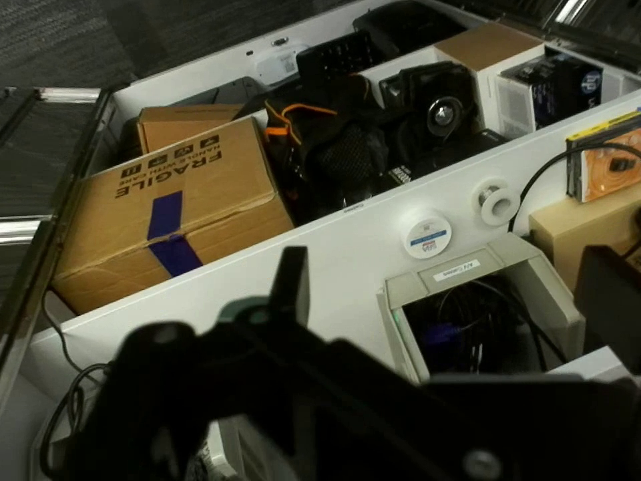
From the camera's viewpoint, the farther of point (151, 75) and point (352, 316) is point (151, 75).
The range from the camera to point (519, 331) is 23.6 inches.
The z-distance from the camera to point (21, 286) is 25.1 inches.
